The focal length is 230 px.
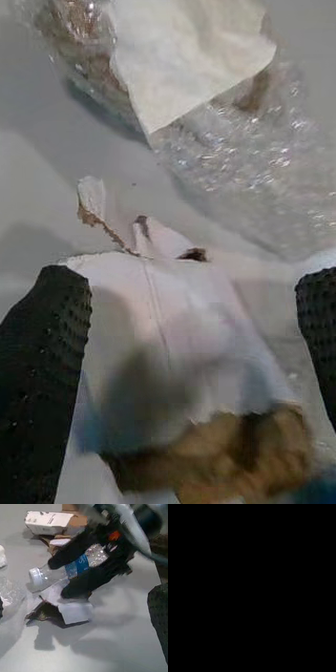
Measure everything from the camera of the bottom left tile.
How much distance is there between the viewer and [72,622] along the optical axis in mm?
286

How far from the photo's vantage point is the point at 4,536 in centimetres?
55.1

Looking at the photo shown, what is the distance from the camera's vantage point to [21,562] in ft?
1.44

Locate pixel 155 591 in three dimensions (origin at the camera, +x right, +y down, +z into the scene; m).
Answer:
(0.029, 0.001, 0.099)

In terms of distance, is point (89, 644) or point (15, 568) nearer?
point (89, 644)

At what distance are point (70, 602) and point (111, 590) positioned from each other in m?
0.10

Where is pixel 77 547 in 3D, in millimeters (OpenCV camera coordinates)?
(-9, -51, 294)

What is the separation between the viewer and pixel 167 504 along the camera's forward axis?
0.26 meters

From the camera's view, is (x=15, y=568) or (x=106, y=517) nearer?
(x=106, y=517)

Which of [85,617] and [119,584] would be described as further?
[119,584]

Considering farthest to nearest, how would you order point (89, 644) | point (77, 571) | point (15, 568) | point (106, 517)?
point (15, 568)
point (77, 571)
point (89, 644)
point (106, 517)

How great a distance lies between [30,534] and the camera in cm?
56.3

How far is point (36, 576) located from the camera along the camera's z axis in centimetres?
33.7

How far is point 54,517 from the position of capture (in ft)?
1.68

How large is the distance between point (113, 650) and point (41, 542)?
0.33 meters

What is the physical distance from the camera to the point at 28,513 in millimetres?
530

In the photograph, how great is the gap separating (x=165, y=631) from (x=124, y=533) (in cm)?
15.4

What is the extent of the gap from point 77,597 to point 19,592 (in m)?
0.09

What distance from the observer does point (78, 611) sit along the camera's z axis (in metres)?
0.29

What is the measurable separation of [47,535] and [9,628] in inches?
11.58

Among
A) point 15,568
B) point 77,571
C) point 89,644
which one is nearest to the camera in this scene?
point 89,644

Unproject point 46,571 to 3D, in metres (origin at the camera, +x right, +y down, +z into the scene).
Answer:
(-0.058, -0.025, 0.359)

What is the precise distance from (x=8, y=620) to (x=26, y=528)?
1.176 ft
